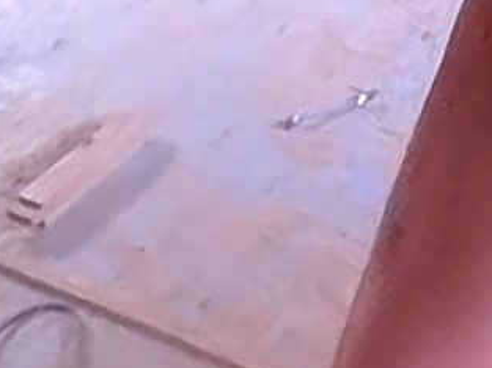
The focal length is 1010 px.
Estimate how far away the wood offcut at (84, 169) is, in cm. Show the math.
Endpoints: (18, 221), (143, 117)
Real size ≈ 29.1 cm
Size in the image = sqrt((143 - 18)^2 + (221 - 117)^2) = 163 px
Depth = focal length * real size / size in the image = 1010 * 29.1 / 163 = 180.3 cm
